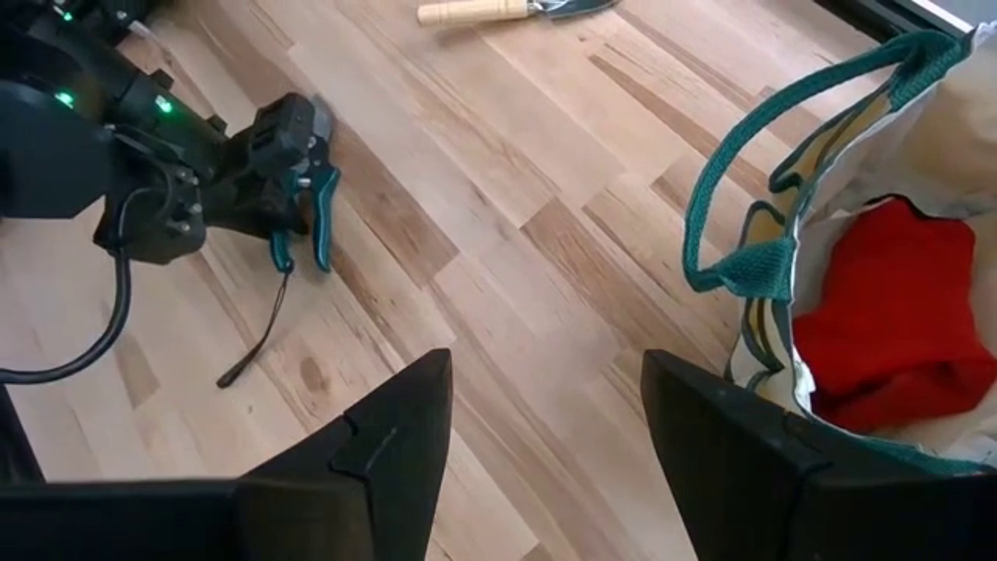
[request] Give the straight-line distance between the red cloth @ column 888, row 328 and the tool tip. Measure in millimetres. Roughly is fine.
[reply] 244
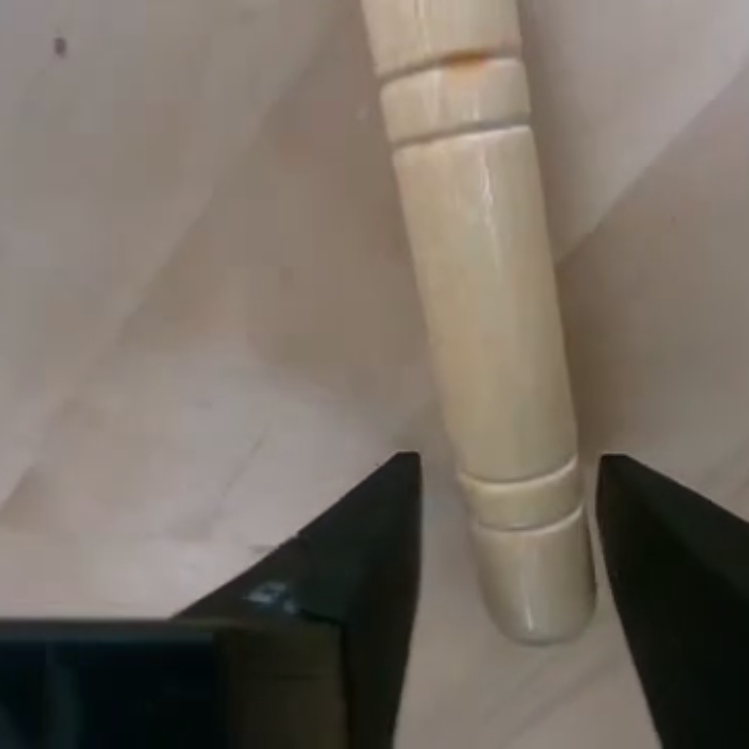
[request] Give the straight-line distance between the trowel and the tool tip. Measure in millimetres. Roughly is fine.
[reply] 44
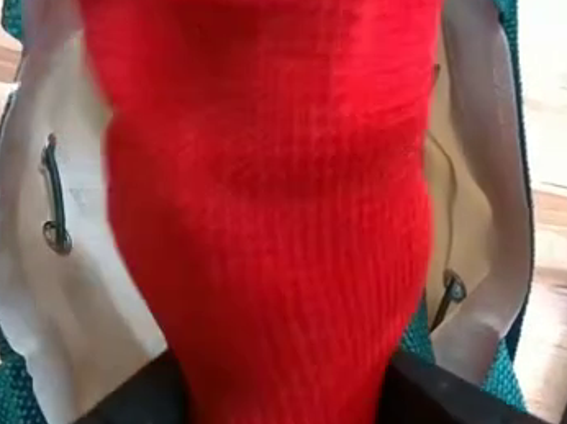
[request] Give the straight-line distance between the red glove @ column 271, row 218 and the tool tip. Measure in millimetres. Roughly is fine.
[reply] 42
